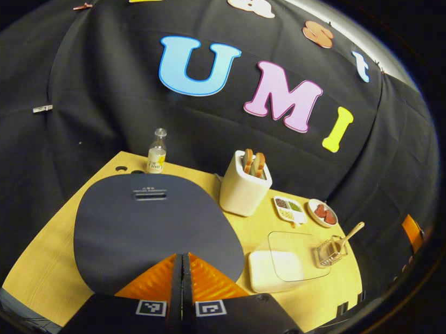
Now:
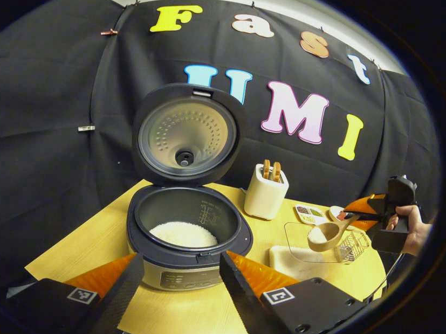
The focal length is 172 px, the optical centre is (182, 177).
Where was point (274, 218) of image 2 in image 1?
[252, 215]
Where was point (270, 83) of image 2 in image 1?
[261, 63]
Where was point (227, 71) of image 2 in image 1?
[212, 45]
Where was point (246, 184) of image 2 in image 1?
[221, 170]
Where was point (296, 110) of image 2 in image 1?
[285, 95]
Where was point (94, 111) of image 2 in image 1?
[52, 89]
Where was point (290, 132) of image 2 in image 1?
[275, 117]
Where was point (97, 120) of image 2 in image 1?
[55, 99]
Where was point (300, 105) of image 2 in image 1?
[290, 90]
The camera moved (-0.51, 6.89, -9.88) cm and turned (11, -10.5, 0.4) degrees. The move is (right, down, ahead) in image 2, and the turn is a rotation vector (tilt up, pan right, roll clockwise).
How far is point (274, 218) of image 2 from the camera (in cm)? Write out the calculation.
In image 1: (252, 215)
Lens distortion: too large to triangulate
Estimated depth ≈ 58.3 cm
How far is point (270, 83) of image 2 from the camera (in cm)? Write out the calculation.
In image 1: (261, 63)
Lens distortion: too large to triangulate
Estimated depth ≈ 63.6 cm
